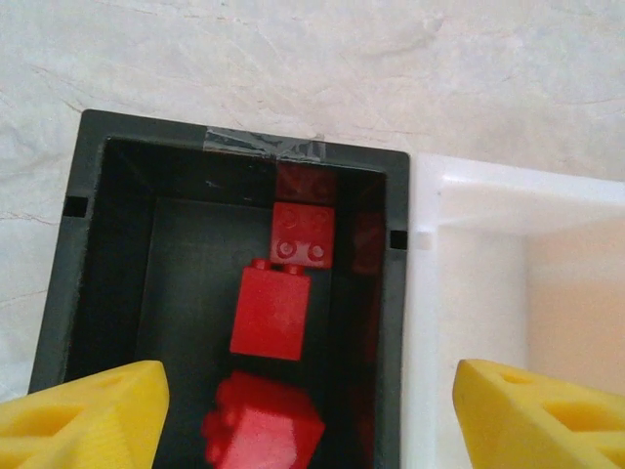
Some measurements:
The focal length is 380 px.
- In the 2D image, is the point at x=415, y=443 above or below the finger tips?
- below
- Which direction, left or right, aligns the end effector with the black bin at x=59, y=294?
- left
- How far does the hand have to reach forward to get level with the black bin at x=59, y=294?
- approx. 1.3 in
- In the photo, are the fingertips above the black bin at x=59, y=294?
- no
